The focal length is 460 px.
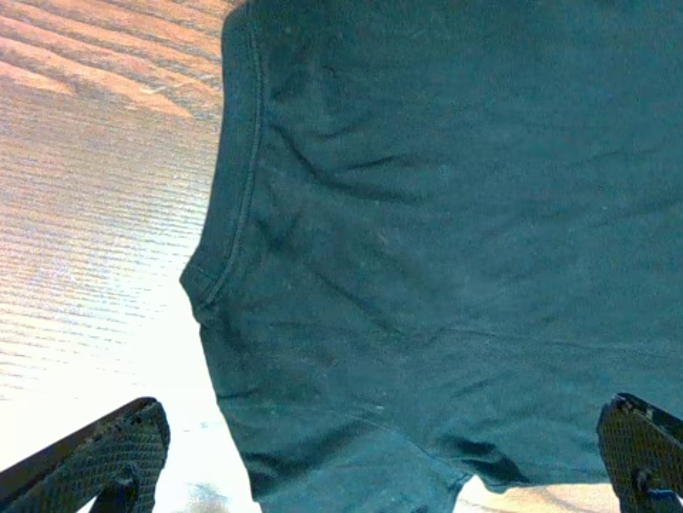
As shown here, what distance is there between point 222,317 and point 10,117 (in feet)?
0.50

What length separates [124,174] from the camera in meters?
0.27

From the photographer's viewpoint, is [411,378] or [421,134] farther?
[411,378]

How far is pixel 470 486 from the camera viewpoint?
0.34 meters

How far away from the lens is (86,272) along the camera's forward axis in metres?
0.28

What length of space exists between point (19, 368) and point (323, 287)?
0.606 feet

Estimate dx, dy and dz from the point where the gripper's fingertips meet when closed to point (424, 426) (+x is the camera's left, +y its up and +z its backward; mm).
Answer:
(-52, -88, -231)

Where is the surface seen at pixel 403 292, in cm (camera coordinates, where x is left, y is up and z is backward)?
(-4.1, -2.4, -30.0)

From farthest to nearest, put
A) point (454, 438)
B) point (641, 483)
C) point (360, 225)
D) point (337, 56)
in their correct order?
point (454, 438)
point (360, 225)
point (337, 56)
point (641, 483)

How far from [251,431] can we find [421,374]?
0.12 metres

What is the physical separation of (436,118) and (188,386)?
227 millimetres

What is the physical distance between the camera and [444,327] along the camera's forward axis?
0.31 m

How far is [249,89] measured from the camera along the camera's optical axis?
25.9cm

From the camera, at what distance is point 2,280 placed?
0.28 metres

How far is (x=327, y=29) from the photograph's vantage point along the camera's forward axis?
25.7cm

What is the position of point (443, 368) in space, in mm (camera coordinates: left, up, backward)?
(-71, -78, -316)

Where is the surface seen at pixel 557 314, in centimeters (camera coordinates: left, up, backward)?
(-15.3, -4.1, -31.4)

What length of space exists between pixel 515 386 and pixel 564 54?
225mm

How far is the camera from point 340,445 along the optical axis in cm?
32.1

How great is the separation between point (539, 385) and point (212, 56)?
11.93 inches

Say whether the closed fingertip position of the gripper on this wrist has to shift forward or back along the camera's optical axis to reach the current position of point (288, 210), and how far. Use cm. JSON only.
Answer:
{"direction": "forward", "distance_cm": 18.4}

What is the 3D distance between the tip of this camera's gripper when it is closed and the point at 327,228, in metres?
0.20

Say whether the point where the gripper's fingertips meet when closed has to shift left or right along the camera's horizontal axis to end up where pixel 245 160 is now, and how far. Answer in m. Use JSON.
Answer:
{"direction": "left", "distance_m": 0.062}

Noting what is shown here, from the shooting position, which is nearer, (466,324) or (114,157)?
(114,157)

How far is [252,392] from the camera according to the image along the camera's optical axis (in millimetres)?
306

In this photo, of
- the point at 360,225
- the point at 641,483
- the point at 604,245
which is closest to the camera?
the point at 641,483

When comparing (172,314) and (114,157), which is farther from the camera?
(172,314)
